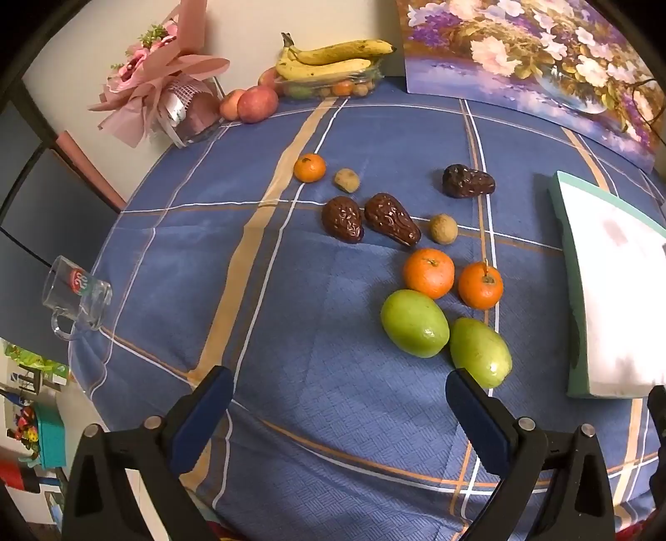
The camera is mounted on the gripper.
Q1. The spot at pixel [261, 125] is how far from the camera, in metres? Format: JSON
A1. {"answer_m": 0.364}

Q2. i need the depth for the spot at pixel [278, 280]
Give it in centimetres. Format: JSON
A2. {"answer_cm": 22.6}

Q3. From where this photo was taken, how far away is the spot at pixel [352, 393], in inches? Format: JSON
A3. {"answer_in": 6.9}

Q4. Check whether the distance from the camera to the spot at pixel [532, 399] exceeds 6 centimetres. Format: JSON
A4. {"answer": true}

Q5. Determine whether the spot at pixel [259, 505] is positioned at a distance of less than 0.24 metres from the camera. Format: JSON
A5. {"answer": true}

